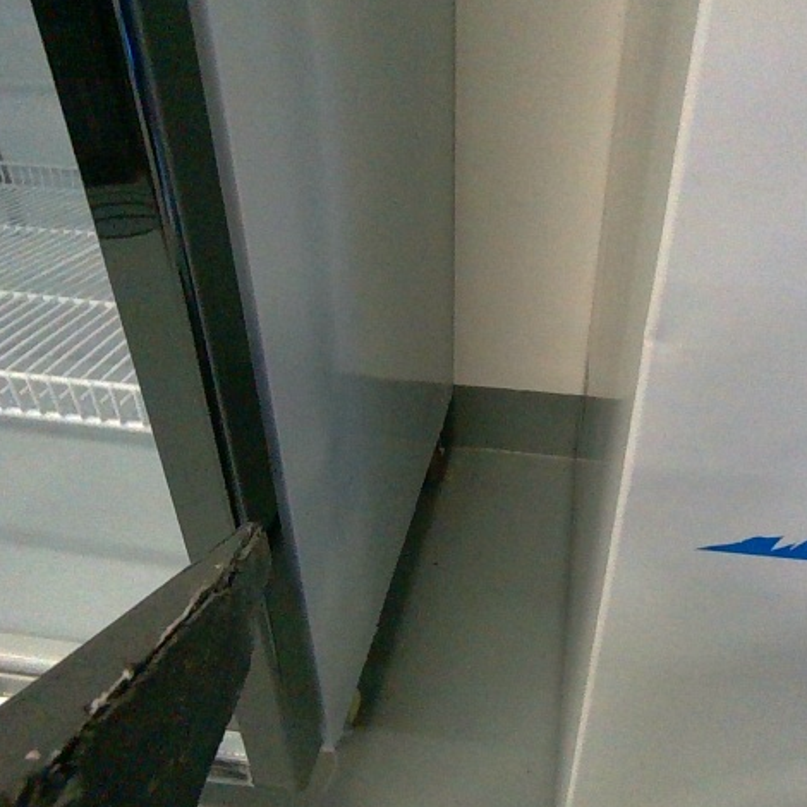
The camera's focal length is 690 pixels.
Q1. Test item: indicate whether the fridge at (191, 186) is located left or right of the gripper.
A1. left

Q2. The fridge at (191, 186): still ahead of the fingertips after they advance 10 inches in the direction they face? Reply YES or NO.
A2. NO

